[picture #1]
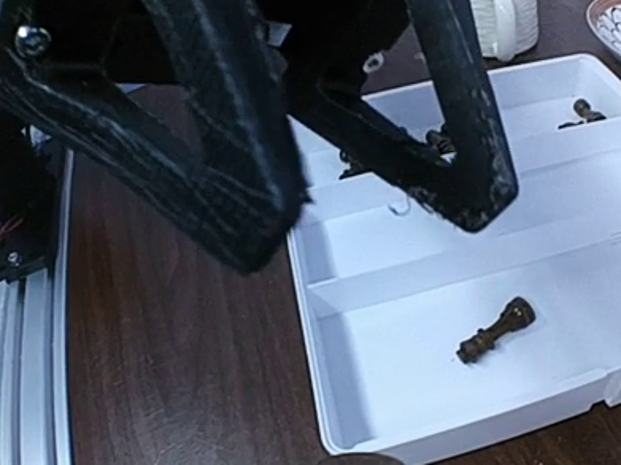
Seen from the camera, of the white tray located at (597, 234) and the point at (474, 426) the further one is the white tray located at (597, 234).
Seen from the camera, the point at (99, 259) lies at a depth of 16.0 inches.
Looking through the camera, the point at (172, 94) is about 22.1 inches away.
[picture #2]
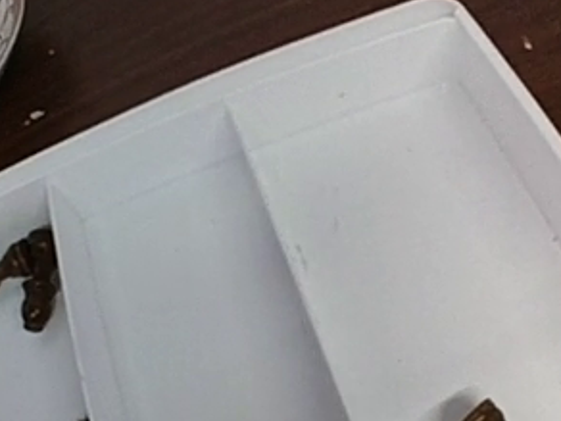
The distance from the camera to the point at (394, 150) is 10.5 inches.
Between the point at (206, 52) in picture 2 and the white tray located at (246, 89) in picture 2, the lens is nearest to the white tray located at (246, 89) in picture 2.
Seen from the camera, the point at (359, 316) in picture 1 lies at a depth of 12.4 inches.
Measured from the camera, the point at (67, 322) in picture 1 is 14.4 inches away.
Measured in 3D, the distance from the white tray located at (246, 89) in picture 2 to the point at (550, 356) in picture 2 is 6.0 inches.
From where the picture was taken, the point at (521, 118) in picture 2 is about 9.0 inches away.
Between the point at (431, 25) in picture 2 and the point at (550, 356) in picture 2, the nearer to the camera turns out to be the point at (550, 356) in picture 2.
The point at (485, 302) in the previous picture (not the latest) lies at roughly 11.9 inches from the camera.
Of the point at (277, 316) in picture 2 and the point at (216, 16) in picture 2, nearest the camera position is the point at (277, 316) in picture 2.
